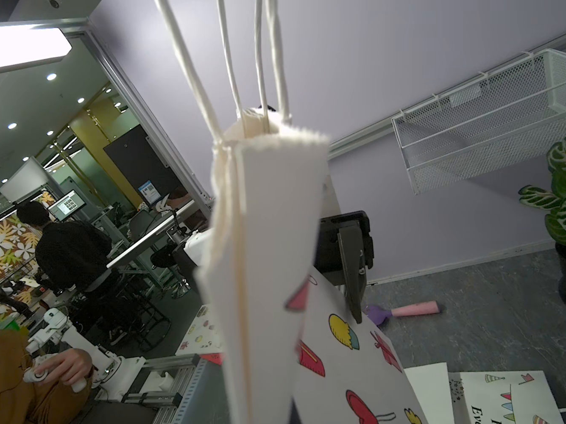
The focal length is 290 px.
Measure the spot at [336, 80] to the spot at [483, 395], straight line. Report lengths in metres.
around 0.619 m
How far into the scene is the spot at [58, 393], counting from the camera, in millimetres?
around 831 mm
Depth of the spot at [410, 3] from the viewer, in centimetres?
around 54.9 cm
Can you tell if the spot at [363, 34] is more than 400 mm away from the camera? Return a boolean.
true
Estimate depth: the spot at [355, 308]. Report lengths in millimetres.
around 215 mm
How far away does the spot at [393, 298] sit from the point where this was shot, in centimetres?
around 76.1 cm
